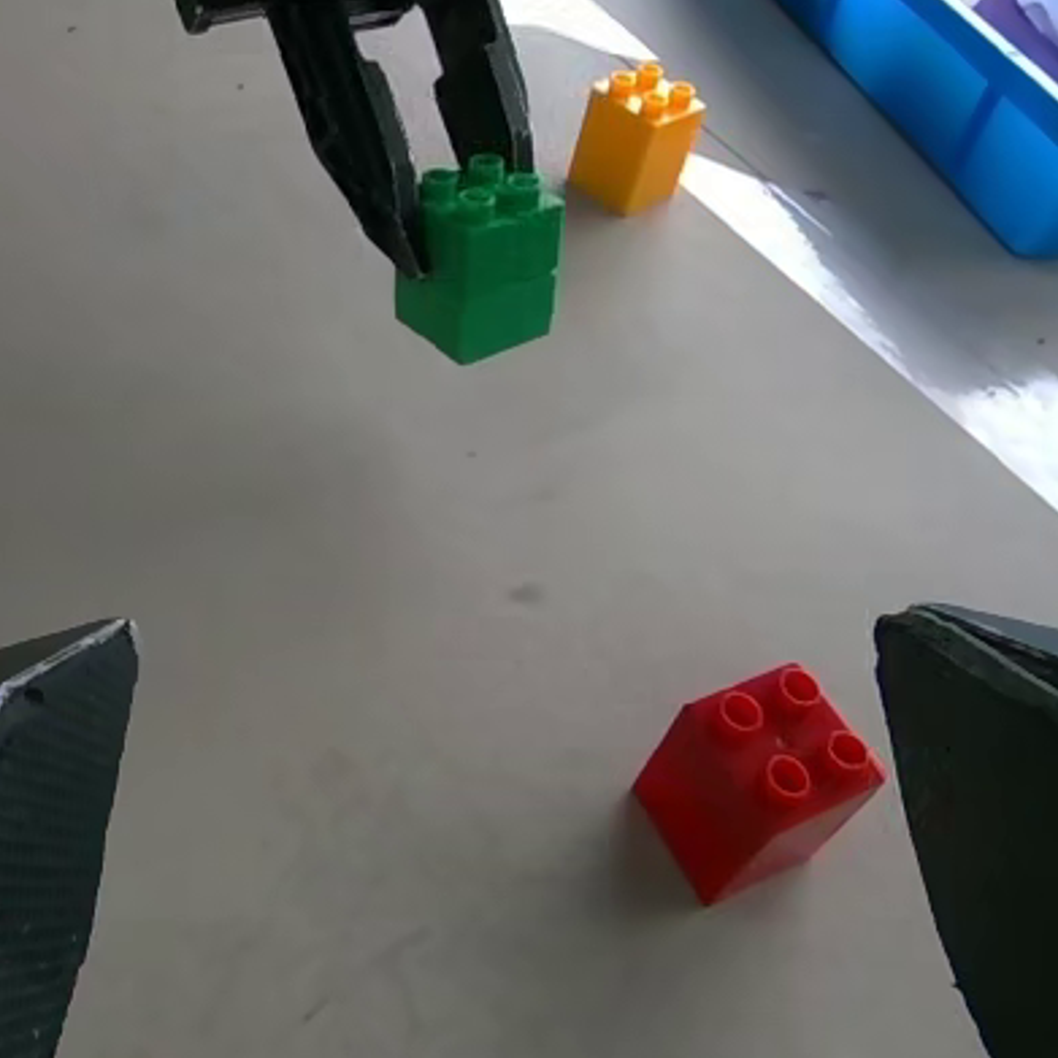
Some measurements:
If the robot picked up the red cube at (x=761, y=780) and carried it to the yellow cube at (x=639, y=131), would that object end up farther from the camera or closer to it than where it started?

Farther.

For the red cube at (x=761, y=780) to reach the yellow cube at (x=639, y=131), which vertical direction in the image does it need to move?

Up.

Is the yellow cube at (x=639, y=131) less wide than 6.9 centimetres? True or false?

True.

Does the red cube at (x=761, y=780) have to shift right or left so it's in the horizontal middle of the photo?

Left.

